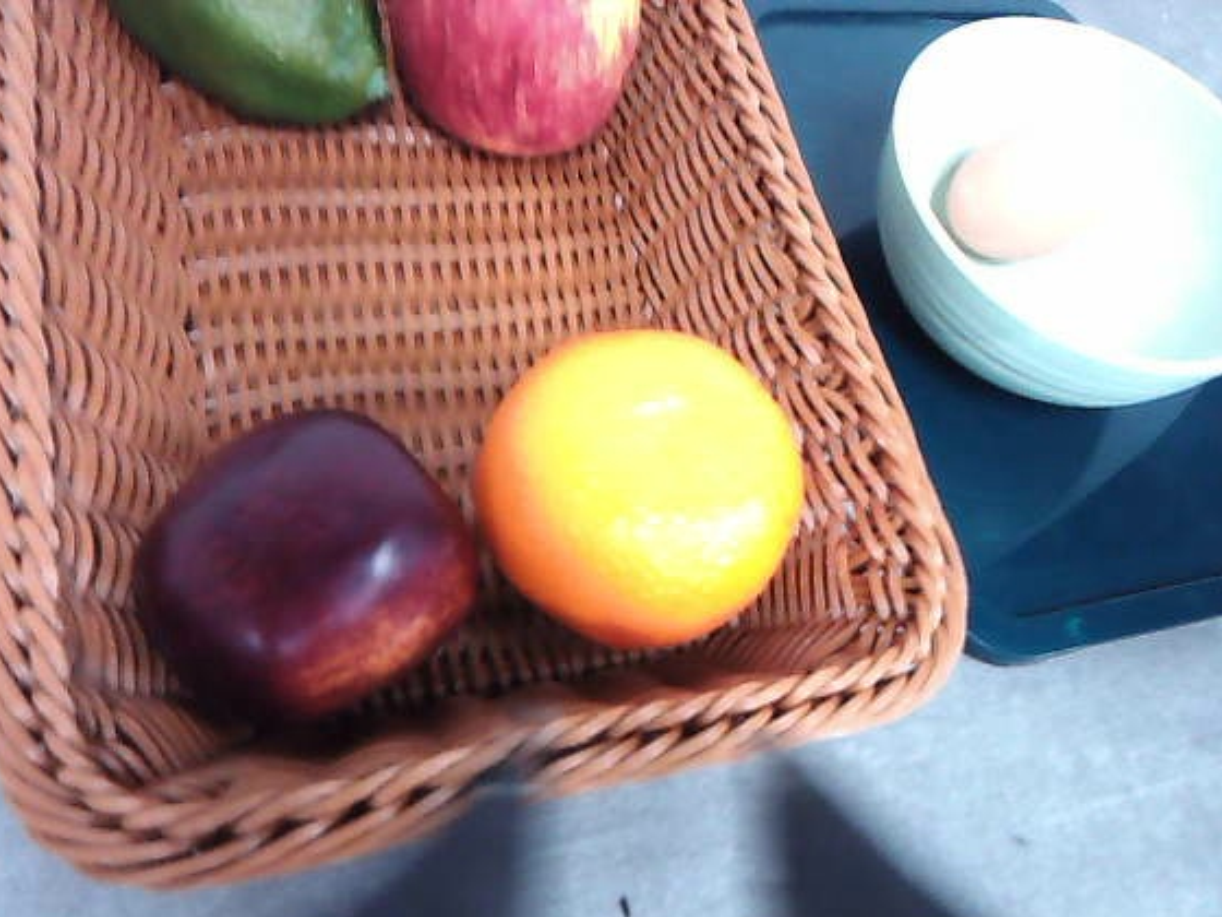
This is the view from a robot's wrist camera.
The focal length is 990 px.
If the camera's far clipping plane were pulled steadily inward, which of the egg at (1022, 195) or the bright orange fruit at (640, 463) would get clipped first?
The egg.
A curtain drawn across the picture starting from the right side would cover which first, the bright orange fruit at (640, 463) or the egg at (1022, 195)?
The egg.
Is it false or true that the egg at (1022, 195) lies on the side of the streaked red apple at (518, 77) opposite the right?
False.
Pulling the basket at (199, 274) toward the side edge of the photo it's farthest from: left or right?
Right.
